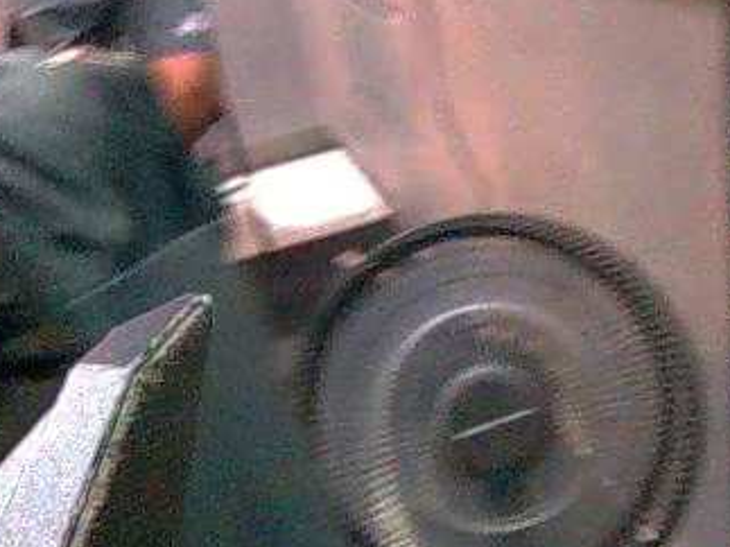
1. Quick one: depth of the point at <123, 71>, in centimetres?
27 cm
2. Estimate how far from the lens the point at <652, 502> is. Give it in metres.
0.64 m
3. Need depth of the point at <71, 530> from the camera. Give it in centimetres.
7 cm
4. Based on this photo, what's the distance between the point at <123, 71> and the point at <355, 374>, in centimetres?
41 cm
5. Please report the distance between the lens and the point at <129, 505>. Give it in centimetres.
8 cm
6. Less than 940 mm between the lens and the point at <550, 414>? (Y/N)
Y
